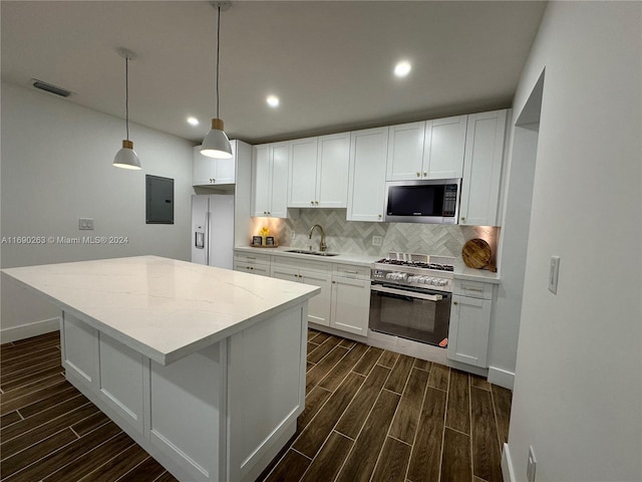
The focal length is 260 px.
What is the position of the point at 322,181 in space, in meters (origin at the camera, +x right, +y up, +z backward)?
(0.02, 0.75, -3.29)

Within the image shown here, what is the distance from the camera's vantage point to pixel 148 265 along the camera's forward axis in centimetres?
212

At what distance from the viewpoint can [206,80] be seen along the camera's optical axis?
2232 mm

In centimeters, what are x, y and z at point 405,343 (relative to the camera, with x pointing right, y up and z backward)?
(84, -102, -260)

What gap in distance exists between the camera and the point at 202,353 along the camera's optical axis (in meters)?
1.10

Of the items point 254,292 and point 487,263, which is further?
point 487,263

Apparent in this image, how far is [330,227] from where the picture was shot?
3627 mm

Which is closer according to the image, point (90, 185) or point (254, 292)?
point (254, 292)

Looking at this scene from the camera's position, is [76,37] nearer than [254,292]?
No

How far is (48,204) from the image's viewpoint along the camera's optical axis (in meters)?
2.72

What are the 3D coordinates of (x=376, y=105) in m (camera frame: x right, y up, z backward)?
(0.55, 1.34, -2.59)

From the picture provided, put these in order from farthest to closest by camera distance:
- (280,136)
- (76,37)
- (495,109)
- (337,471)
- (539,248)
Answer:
(280,136) > (495,109) > (76,37) > (337,471) > (539,248)

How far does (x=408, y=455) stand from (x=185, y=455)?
119 centimetres

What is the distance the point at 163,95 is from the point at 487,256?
353 cm

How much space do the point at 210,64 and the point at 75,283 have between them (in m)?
1.76

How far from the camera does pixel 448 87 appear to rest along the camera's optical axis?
7.18 feet

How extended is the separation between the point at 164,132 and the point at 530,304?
4324 millimetres

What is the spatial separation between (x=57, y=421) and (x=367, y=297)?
248 cm

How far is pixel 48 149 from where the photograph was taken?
2678 mm

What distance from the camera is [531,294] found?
1.22 meters

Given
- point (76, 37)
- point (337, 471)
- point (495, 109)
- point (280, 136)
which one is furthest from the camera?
point (280, 136)

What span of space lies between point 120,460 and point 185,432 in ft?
1.91

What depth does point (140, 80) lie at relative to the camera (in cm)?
228
